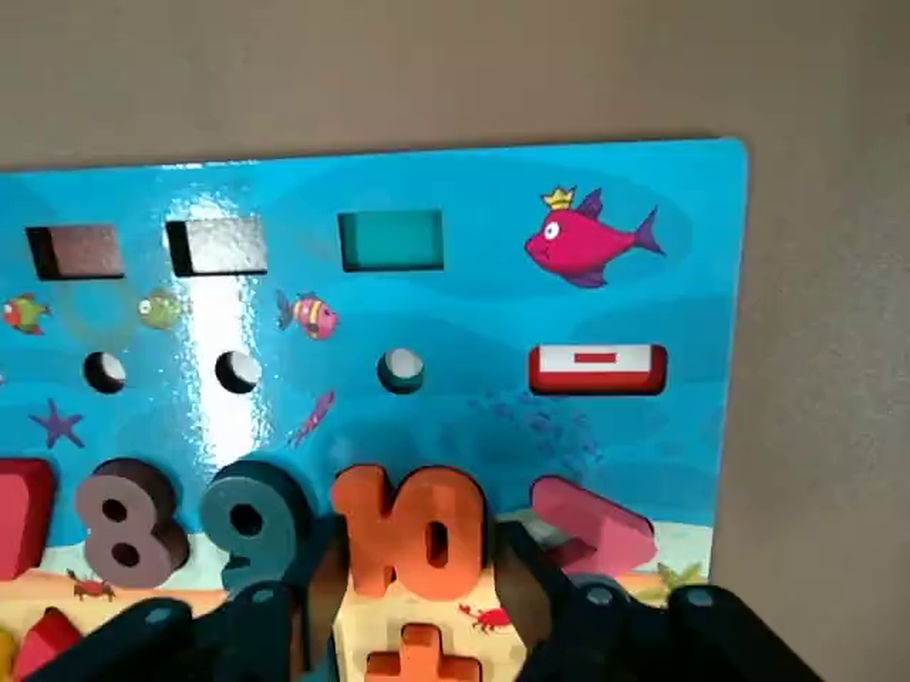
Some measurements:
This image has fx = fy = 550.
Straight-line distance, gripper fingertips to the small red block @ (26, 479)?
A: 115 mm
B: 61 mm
A
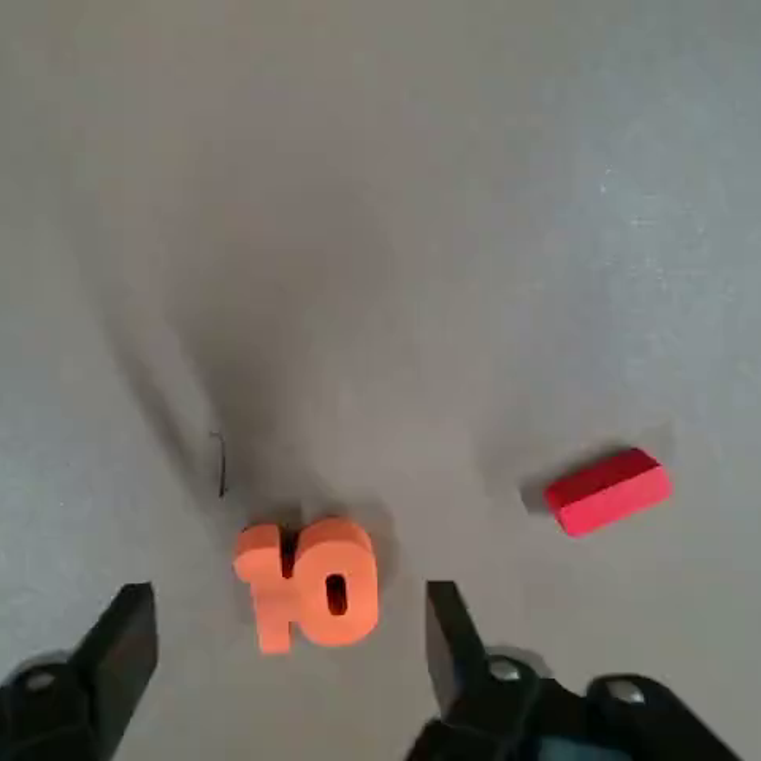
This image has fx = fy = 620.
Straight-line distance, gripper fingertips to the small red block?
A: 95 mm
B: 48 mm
A
